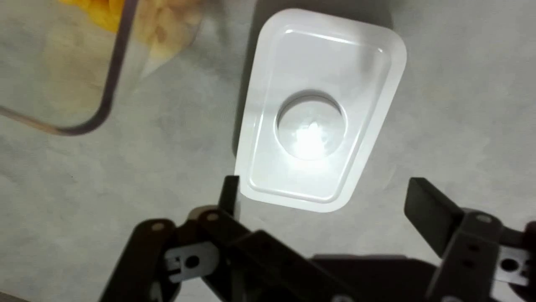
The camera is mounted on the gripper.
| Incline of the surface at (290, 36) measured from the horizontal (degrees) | 1 |
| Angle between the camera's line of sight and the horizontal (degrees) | 61 |
